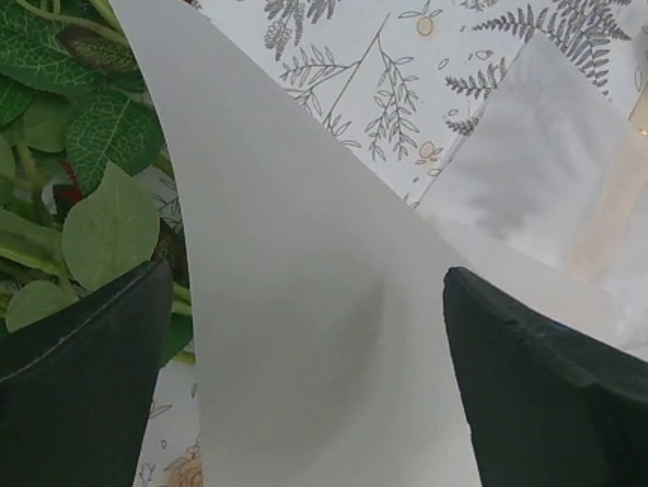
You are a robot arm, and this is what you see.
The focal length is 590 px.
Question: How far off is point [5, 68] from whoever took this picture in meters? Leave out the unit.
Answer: 0.180

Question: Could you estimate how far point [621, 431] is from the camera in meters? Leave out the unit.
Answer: 0.068

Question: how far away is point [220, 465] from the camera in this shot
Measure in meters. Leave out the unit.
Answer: 0.158

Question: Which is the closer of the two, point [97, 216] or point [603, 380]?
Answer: point [603, 380]

